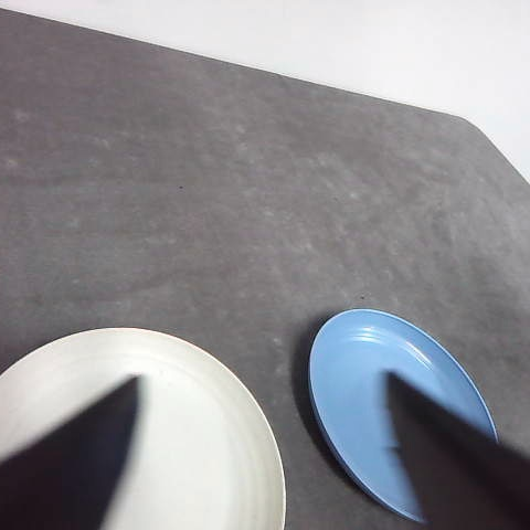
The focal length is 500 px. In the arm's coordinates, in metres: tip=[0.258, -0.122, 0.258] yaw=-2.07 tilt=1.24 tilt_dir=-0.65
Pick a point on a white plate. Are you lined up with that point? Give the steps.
White plate: pixel (203, 468)
Spot straight below the gripper: below the image
Gap right in the image ≈ 0.052 m
Gap up in the image ≈ 0.094 m
Image right, in the arm's axes = (cos(yaw), sin(yaw)) = (cos(-2.07), sin(-2.07)) = (-0.479, -0.878)
Image up, in the arm's axes = (-sin(yaw), cos(yaw)) = (0.878, -0.479)
Move = gap right · image right + gap up · image up = 0.052 · (-0.479, -0.878) + 0.094 · (0.878, -0.479) = (0.058, -0.091) m
New position = tip + move = (0.258, -0.122) + (0.058, -0.091) = (0.316, -0.213) m
Length of the move = √(0.058² + (-0.091)²) = 0.108 m
Lined up (within 0.02 m)? 0.108 ≥ 0.02, so no
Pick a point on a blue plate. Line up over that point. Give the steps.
Blue plate: pixel (360, 345)
Spot straight below the gripper: below the image
Gap right in the image ≈ 0.195 m
Gap up in the image ≈ 0.242 m
Image right, in the arm's axes = (cos(yaw), sin(yaw)) = (cos(-2.07), sin(-2.07)) = (-0.479, -0.878)
Image up, in the arm's axes = (-sin(yaw), cos(yaw)) = (0.878, -0.479)
Move = gap right · image right + gap up · image up = 0.195 · (-0.479, -0.878) + 0.242 · (0.878, -0.479) = (0.119, -0.287) m
New position = tip + move = (0.258, -0.122) + (0.119, -0.287) = (0.377, -0.409) m
Length of the move = √(0.119² + (-0.287)²) = 0.311 m
Lined up already (within 0.02 m)? 0.311 ≥ 0.02, so no
